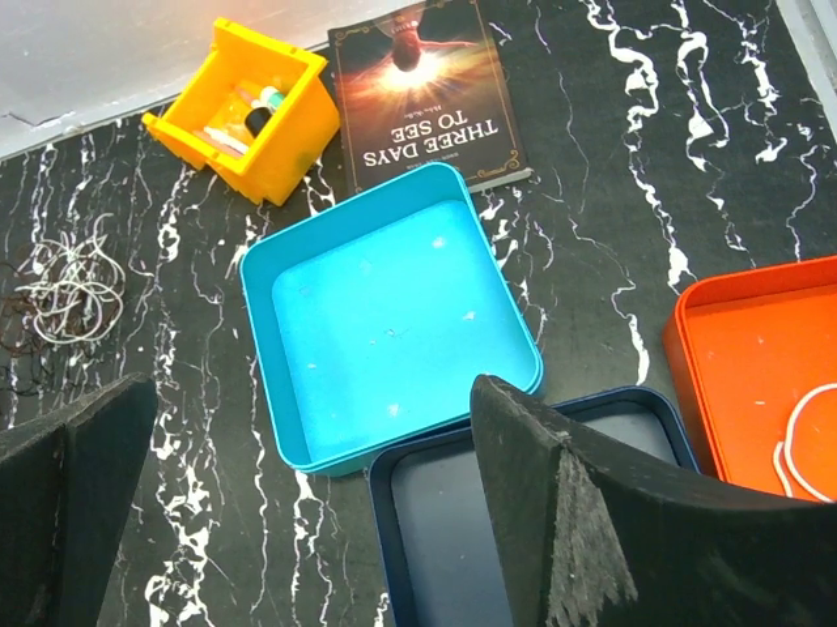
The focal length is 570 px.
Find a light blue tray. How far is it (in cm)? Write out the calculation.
Position in the image: (385, 319)
Endpoints: (262, 374), (498, 270)
Size in pixels = √((498 − 262)² + (374 − 270)²) = 258 px
Physical size ≈ 19.4 cm
Depth = focal length × physical size / size in pixels = 570 × 19.4 / 258 = 42.9 cm
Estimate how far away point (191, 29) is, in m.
0.58
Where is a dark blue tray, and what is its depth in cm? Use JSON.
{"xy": [442, 574], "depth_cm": 37.5}
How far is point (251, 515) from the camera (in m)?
0.44
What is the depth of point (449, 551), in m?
0.38
